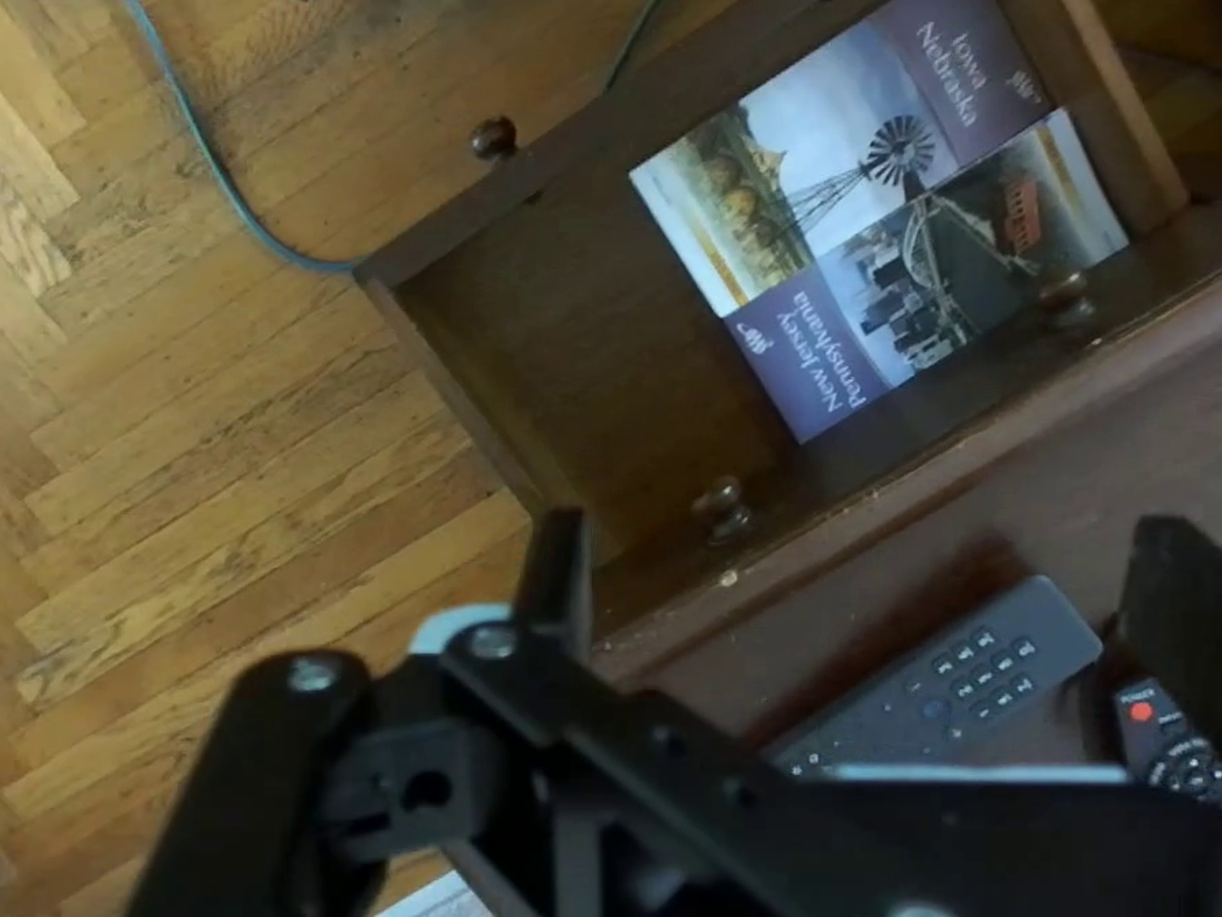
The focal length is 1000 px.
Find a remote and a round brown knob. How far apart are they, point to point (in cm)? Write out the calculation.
Remote: pixel (1005, 655), depth ≈ 39.0 cm
Round brown knob: pixel (497, 134), depth ≈ 52.3 cm
Offset across the image ≈ 32.8 cm
Depth offset = 52.3 - 39.0 = 13.3 cm
Straight-line distance = √(offset across the image² + depth offset²) = √(32.8² + 13.3²) = 35.4 cm
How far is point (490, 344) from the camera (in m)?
0.58
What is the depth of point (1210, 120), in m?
1.00
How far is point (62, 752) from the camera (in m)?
1.16
